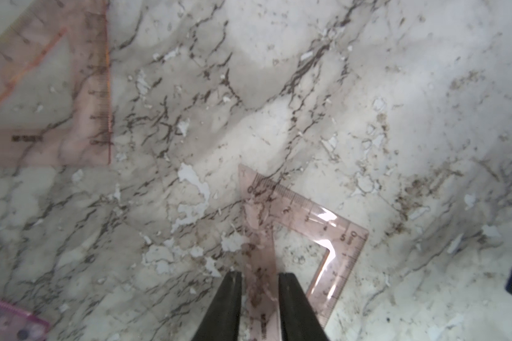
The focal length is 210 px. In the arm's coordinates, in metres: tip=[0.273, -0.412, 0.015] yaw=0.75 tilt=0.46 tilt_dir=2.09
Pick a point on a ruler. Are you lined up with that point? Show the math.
Ruler: at (65, 13)
Spot straight below the gripper: (258, 278)
Offset right in the picture ≈ -0.079 m
Offset up in the picture ≈ 0.109 m
Picture right, in the arm's axes = (cos(yaw), sin(yaw)) = (cos(0.75), sin(0.75)) = (0.732, 0.682)
Picture up, in the arm's axes = (-sin(yaw), cos(yaw)) = (-0.682, 0.732)
Move = offset right * picture right + offset up * picture up = -0.079 * (0.732, 0.682) + 0.109 * (-0.682, 0.732) = (-0.132, 0.026) m
New position = tip + move = (0.273, -0.412) + (-0.132, 0.026) = (0.141, -0.386) m
Length of the move = sqrt((-0.132)^2 + 0.026^2) = 0.135 m
Lined up (within 0.02 m)? 0.135 >= 0.02, so no
